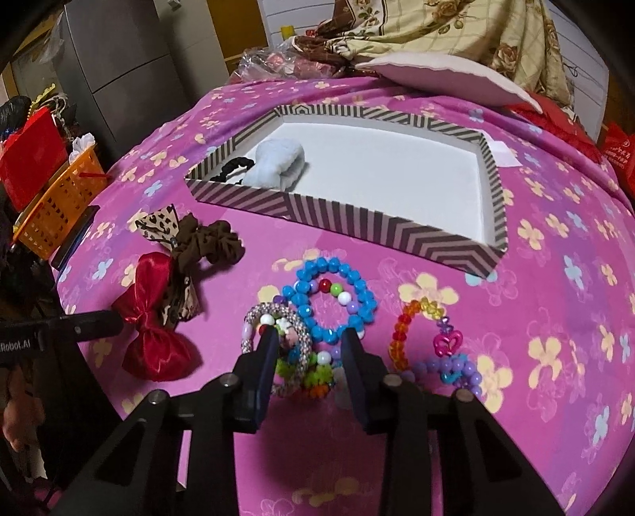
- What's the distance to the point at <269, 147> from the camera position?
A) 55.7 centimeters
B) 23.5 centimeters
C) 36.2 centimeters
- B)
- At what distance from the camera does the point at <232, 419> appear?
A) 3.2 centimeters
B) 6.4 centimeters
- B)
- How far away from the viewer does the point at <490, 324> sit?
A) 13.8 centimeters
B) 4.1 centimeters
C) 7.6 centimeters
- A)
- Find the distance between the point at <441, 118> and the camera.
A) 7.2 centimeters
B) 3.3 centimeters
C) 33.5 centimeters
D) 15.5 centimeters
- C)
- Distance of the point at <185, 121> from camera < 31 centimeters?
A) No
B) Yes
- A)
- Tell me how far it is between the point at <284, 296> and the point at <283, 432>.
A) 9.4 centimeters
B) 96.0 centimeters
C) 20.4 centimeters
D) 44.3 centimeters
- A)
